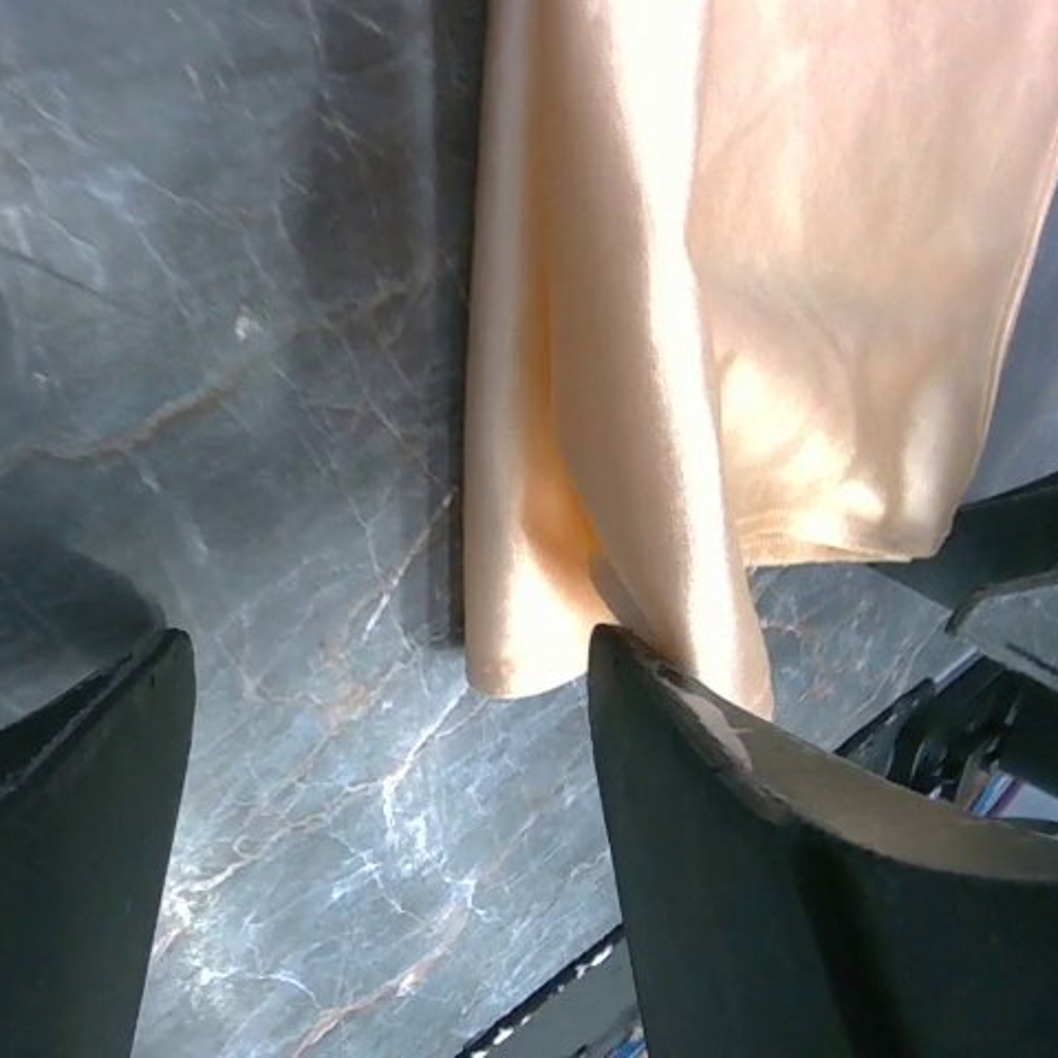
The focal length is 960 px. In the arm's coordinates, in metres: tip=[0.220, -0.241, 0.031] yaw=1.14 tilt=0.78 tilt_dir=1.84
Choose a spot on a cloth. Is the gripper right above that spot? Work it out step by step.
Cloth: at (770, 164)
Spot straight below the gripper: (301, 594)
Offset right in the picture ≈ 0.119 m
Offset up in the picture ≈ 0.068 m
Picture right, in the arm's axes = (cos(yaw), sin(yaw)) = (cos(1.14), sin(1.14)) = (0.418, 0.909)
Picture up, in the arm's axes = (-sin(yaw), cos(yaw)) = (-0.909, 0.418)
Move = offset right × picture right + offset up × picture up = 0.119 × (0.418, 0.909) + 0.068 × (-0.909, 0.418) = (-0.012, 0.137) m
New position = tip + move = (0.220, -0.241) + (-0.012, 0.137) = (0.208, -0.104) m
Distance to move = √((-0.012)² + 0.137²) = 0.138 m
Lined up (within 0.02 m)? 0.138 ≥ 0.02, so no
